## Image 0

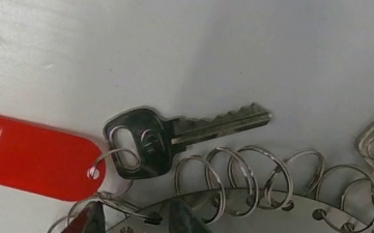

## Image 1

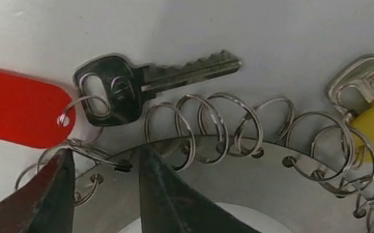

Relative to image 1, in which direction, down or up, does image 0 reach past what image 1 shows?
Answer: up
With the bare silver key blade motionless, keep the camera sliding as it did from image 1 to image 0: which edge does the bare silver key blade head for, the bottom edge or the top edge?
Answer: the bottom edge
